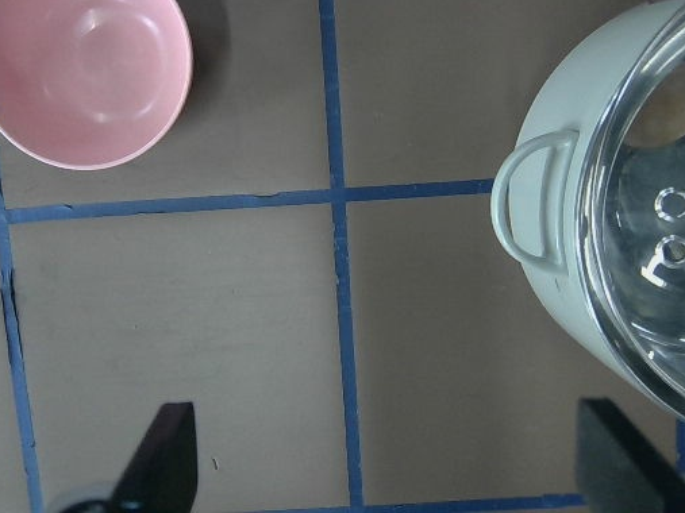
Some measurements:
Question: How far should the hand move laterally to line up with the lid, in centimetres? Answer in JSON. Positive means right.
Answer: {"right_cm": 19.9}

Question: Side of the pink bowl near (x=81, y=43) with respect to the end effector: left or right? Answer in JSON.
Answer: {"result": "left"}

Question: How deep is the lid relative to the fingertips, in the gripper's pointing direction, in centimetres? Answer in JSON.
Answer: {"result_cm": 23.5}

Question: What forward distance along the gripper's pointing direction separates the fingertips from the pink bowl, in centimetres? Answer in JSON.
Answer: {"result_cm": 27.3}

